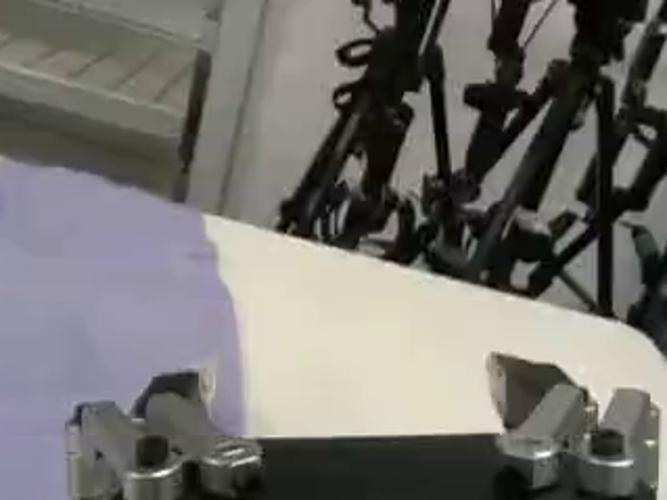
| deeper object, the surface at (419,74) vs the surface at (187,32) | the surface at (187,32) |
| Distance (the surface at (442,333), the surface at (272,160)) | 891 millimeters |
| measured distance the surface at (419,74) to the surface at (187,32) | 517 millimeters |
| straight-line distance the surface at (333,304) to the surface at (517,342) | 137 millimeters |
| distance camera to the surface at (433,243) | 1141 millimeters |
